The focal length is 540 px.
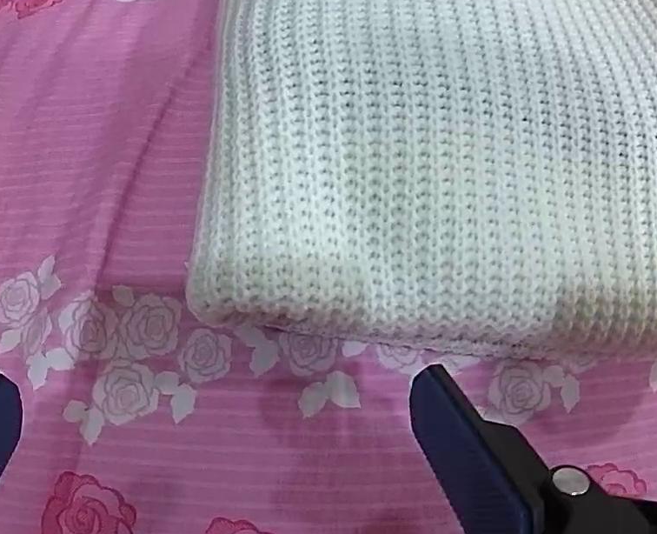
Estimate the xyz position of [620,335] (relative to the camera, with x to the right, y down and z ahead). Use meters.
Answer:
(0.099, 0.024, 0.159)

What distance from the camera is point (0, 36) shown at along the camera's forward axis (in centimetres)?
25.6

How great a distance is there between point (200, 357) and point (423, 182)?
3.93 inches

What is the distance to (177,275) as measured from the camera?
20.1 cm

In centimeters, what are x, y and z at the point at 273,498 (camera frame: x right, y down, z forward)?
(-1.6, 8.0, 17.2)

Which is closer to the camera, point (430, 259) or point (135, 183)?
point (430, 259)

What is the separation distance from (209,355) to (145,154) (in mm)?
96

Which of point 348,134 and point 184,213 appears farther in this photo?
point 184,213

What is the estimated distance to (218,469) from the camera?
175 mm

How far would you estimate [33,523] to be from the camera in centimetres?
15.7

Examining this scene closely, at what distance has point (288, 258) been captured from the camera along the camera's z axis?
0.153 m

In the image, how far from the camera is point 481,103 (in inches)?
6.69

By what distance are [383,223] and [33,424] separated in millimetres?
145

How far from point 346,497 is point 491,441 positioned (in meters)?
0.097

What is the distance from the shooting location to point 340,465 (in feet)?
0.585

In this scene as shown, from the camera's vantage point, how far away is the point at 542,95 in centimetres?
17.2

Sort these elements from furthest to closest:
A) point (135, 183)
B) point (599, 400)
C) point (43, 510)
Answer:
point (135, 183) → point (599, 400) → point (43, 510)
